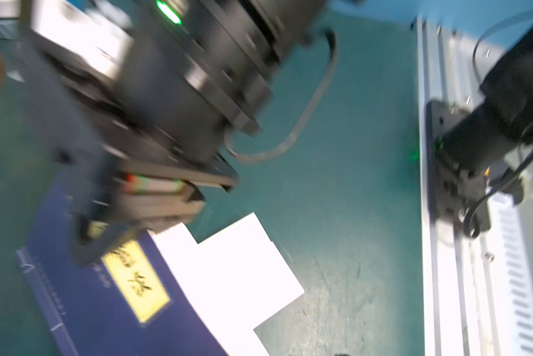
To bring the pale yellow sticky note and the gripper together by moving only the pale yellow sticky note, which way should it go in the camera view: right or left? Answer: Right.
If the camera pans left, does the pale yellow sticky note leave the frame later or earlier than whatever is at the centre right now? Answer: Later.
